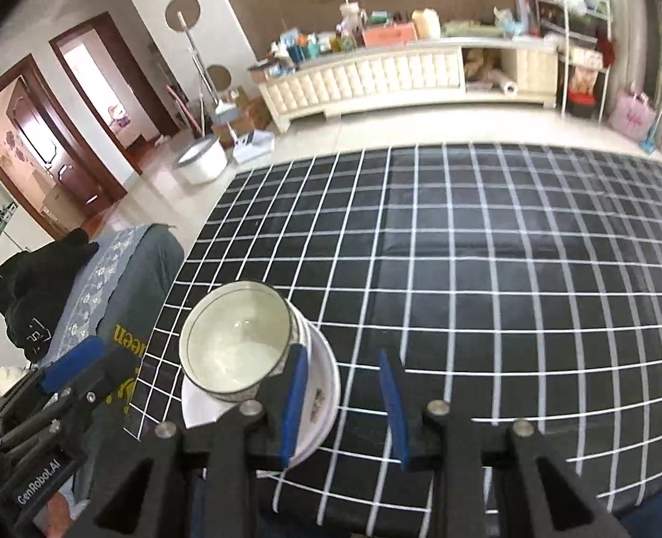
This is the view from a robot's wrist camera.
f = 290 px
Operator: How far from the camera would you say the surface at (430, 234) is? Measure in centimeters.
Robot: 36.6 cm
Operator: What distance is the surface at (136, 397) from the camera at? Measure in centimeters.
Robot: 35.9 cm
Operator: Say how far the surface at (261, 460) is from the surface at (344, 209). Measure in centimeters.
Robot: 40.7 cm
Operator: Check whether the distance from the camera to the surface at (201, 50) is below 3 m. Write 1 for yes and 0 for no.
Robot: 1
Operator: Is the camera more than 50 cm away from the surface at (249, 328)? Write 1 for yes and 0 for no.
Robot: 0
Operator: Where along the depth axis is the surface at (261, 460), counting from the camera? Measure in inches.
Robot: 2.6 in
